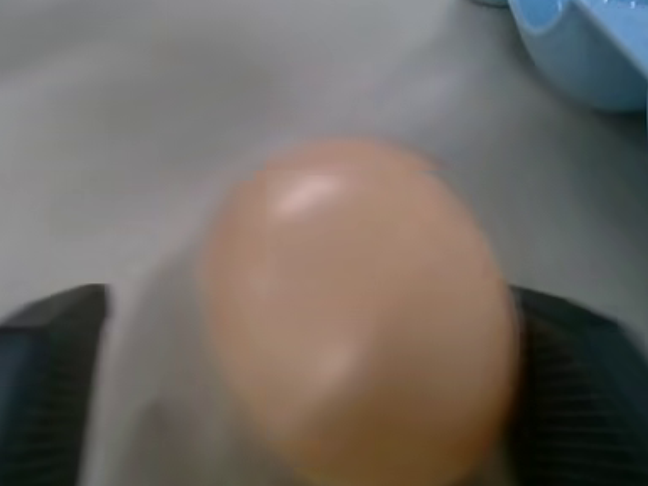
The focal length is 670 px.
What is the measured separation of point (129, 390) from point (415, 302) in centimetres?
4.9

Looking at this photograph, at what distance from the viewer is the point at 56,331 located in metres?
0.076

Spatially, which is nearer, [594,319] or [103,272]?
[594,319]

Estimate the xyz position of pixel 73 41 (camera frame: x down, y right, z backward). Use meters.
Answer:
(-0.052, -0.064, -0.165)

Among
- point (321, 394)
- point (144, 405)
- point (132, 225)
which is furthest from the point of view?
point (132, 225)

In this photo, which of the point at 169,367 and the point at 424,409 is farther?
the point at 169,367

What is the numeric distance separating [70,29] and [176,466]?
125 millimetres

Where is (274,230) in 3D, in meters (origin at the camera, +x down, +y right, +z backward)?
(-0.002, -0.006, -0.084)

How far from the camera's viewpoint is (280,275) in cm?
8.1

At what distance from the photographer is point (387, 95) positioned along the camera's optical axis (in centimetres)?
15.0

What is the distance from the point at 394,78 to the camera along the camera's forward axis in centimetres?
15.5

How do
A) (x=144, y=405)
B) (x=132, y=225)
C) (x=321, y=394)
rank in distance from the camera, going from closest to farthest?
(x=321, y=394) → (x=144, y=405) → (x=132, y=225)

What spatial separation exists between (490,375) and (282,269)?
0.089 feet

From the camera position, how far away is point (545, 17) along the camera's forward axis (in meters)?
0.133

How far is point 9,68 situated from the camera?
0.521 feet

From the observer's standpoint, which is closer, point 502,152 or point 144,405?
point 144,405

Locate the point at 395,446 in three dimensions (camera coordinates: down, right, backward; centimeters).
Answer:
(2.3, 0.8, -7.5)

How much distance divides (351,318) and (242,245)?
0.063 ft

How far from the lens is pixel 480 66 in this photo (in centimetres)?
15.7

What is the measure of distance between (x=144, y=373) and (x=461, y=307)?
0.051 m

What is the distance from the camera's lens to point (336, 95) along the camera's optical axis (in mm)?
150

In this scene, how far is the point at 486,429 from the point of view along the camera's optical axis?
0.079 meters
